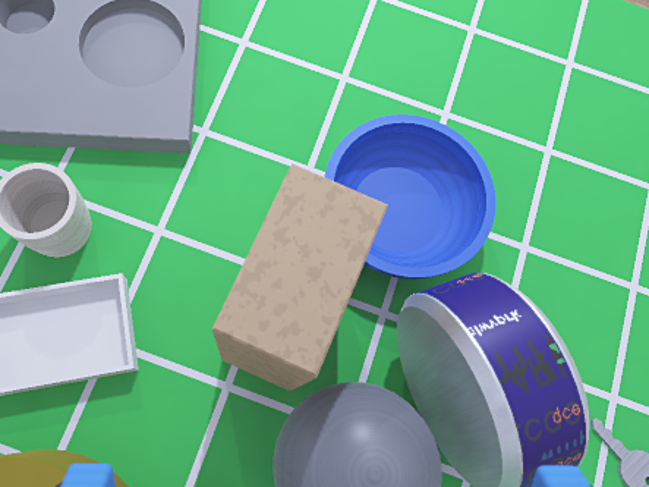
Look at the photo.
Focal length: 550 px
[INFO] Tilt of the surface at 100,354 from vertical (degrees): 90 deg
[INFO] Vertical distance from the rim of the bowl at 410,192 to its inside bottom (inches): 0.8 inches
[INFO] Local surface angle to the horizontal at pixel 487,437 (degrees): 90 deg
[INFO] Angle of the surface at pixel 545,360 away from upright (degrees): 87 deg
